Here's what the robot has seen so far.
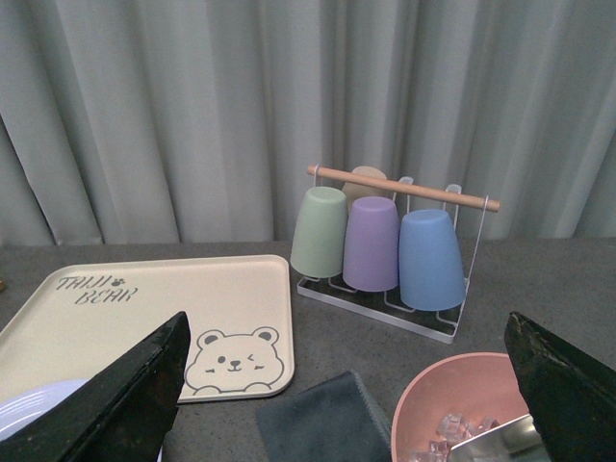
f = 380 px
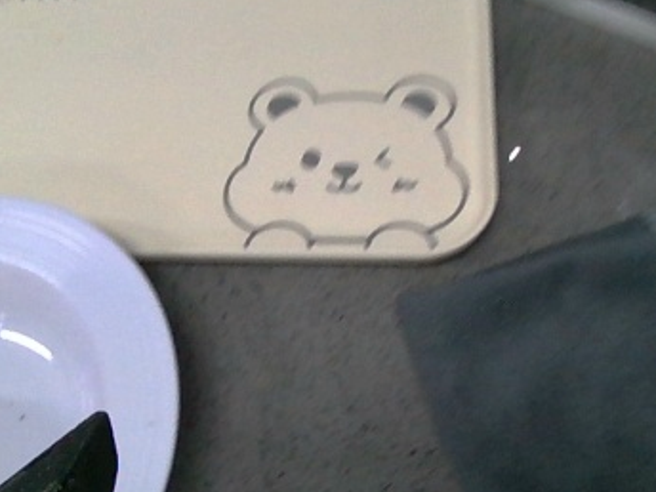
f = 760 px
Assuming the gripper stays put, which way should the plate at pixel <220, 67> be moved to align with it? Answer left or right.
right
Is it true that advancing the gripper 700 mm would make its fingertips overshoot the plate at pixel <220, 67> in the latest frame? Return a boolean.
true
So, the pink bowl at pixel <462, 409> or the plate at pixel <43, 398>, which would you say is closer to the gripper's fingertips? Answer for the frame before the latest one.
the pink bowl
